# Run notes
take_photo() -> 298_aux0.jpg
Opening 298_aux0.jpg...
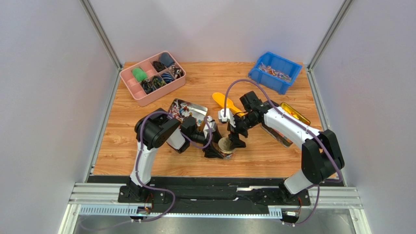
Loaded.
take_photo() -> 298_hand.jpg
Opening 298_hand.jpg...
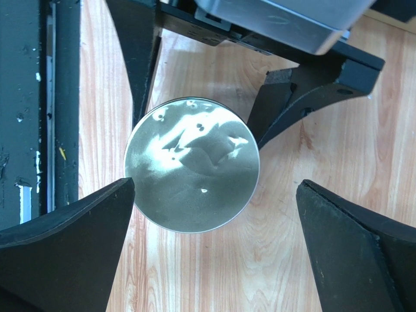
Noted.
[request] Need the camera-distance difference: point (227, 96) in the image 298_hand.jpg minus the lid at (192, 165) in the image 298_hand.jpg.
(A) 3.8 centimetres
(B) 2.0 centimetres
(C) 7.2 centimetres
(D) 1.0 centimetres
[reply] (C) 7.2 centimetres
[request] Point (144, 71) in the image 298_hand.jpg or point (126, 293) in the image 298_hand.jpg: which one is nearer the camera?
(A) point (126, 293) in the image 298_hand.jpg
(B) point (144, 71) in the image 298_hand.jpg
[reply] (B) point (144, 71) in the image 298_hand.jpg
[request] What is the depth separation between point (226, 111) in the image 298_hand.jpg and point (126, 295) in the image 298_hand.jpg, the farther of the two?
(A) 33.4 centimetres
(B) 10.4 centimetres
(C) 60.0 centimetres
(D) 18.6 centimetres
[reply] (B) 10.4 centimetres
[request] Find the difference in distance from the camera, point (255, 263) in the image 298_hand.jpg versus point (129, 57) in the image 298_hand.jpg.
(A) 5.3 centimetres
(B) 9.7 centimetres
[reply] (B) 9.7 centimetres
